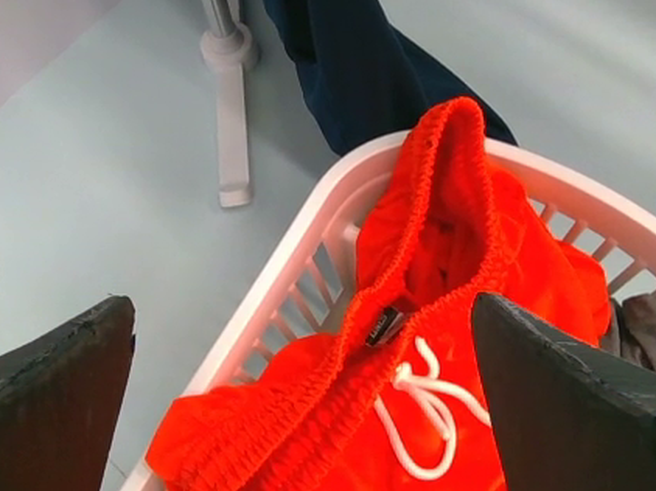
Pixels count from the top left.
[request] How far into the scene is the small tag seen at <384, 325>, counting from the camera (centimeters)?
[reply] 38.4 centimeters
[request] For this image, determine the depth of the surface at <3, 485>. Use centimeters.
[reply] 8.6 centimeters
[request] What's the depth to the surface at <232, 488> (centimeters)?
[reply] 30.6 centimeters
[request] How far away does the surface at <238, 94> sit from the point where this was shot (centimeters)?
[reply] 60.5 centimeters
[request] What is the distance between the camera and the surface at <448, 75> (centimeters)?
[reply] 60.5 centimeters
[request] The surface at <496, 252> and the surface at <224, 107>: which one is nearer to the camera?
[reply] The surface at <496, 252>
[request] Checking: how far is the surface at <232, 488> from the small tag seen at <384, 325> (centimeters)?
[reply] 13.5 centimeters
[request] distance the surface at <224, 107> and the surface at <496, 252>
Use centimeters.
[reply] 36.4 centimeters
